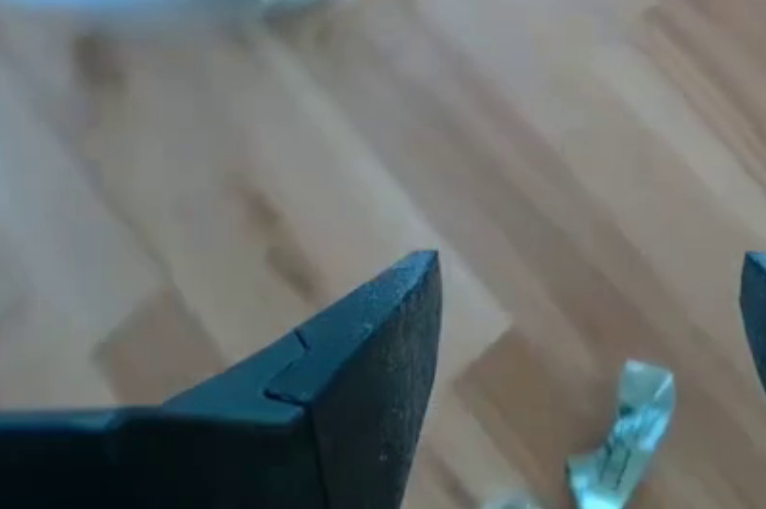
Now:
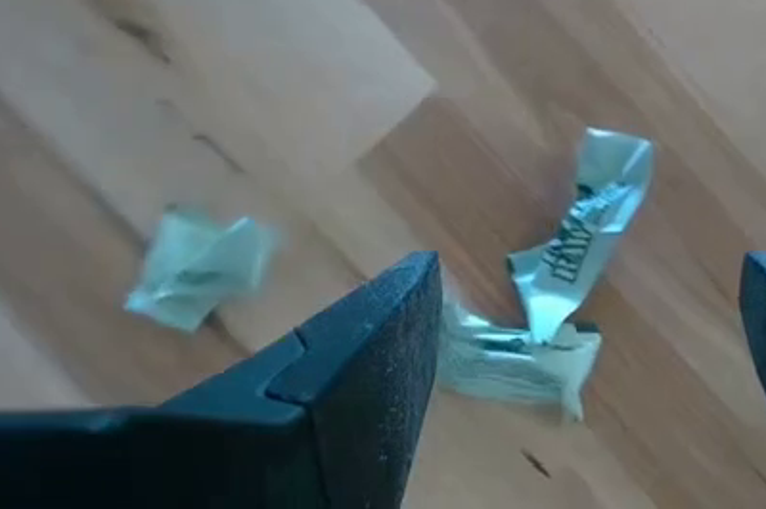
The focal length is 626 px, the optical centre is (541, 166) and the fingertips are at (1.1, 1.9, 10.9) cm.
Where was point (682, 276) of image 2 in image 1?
[707, 486]
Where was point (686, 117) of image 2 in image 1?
[703, 352]
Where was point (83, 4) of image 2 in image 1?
[264, 262]
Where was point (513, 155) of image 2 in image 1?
[571, 379]
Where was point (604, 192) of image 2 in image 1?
[640, 412]
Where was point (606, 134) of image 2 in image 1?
[641, 367]
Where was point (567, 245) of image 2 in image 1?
[612, 457]
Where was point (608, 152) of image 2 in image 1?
[643, 379]
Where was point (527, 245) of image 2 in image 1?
[581, 450]
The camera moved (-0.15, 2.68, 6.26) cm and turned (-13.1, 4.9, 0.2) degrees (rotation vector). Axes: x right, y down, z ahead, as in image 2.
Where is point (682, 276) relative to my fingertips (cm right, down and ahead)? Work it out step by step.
Match in image 1: (707, 486)
Lens distortion: small
With the camera's turn undone = (707, 486) rotated by (13.1, -4.9, -0.2) degrees = (640, 317)
Parallax in x = 640 - 682 = -42 px
Pixels from centre = 640 - 541 = 99 px
Depth = (focal length · move right - pixels from centre · move ahead) / parallax = (626 · (-0.15) - 99 · 6.26) / (-42) = (-93.9 - 619.74) / (-42) = -713.64 / (-42) = 17.0 cm
Right of the camera = (x - centre x) · depth / focal length = (682 - 541) · 17.0 / 626 = 3.8 cm
Down from the camera = (y - centre y) · depth / focal length = (276 - 166) · 17.0 / 626 = 3.0 cm
From the fingertips = (right, down, depth) - fingertips = (3.8, 3.0, 17.0) - (1.1, 1.9, 10.9) = (2.7, 1.1, 6.1) cm
Would the fingertips close on that exact spot? no
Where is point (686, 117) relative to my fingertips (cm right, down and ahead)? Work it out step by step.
Match in image 1: (703, 352)
Lens distortion: small
With the camera's turn undone = (703, 352) rotated by (13.1, -4.9, -0.2) degrees = (642, 201)
Parallax in y = 201 - 117 = 84 px
Pixels from centre = 201 - 166 = 35 px
Depth = (focal length · move down - pixels from centre · move ahead) / parallax = (626 · 2.68 - 35 · 6.26) / 84 = (1677.68 - 219.1) / 84 = 1458.58 / 84 = 17.4 cm
Right of the camera = (x - centre x) · depth / focal length = (686 - 541) · 17.4 / 626 = 4.0 cm
Down from the camera = (y - centre y) · depth / focal length = (117 - 166) · 17.4 / 626 = -1.4 cm
From the fingertips = (right, down, depth) - fingertips = (4.0, -1.4, 17.4) - (1.1, 1.9, 10.9) = (2.9, -3.3, 6.5) cm
Would the fingertips close on that exact spot? no
